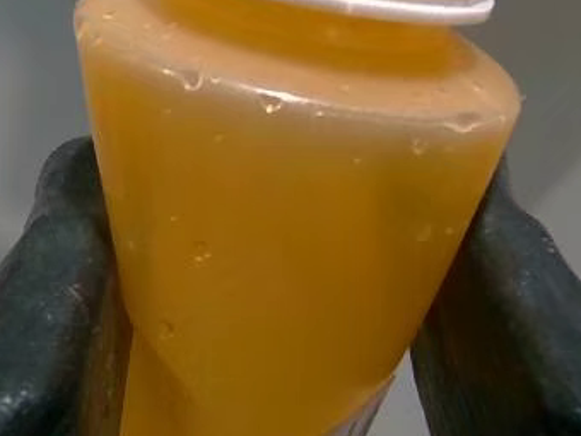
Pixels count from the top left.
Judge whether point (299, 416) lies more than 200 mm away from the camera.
no
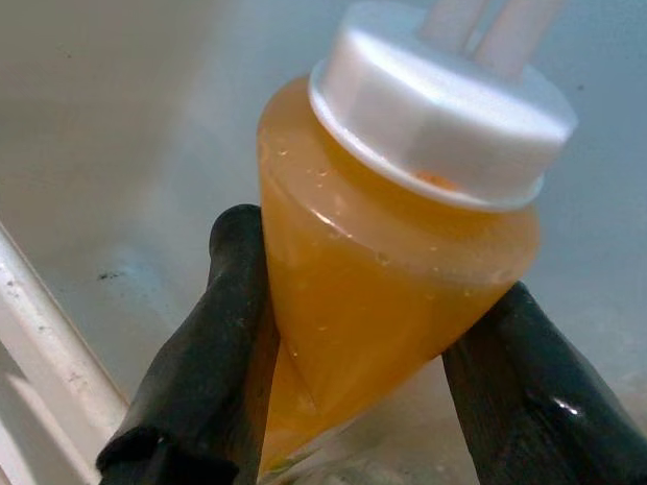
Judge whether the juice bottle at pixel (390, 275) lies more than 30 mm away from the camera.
yes
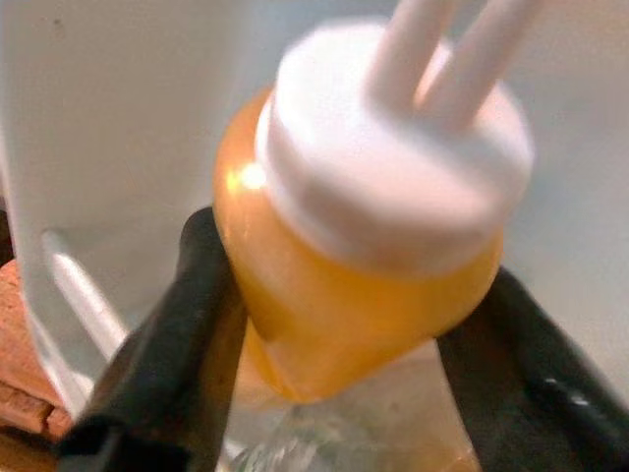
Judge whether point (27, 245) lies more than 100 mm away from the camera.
yes
